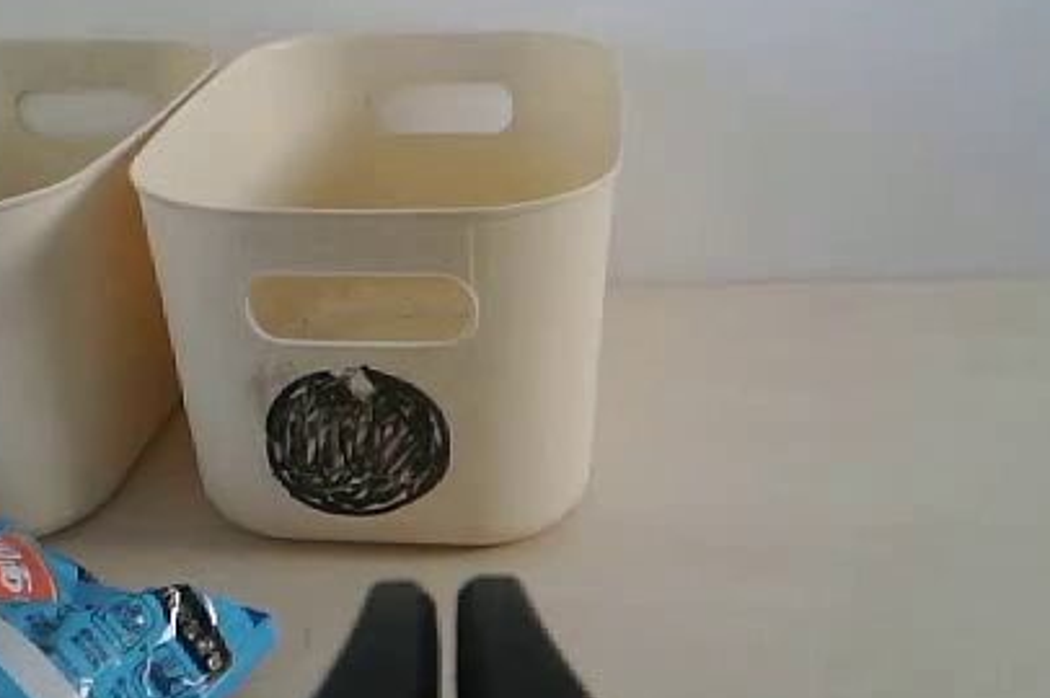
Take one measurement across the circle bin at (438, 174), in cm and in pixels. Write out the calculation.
Physical span ≈ 15.7 cm
Edges: (161, 289), (603, 289)
Span in pixels = 603 − 161 = 442 px
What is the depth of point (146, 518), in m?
0.516
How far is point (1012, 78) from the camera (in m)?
0.633
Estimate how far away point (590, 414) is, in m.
0.493
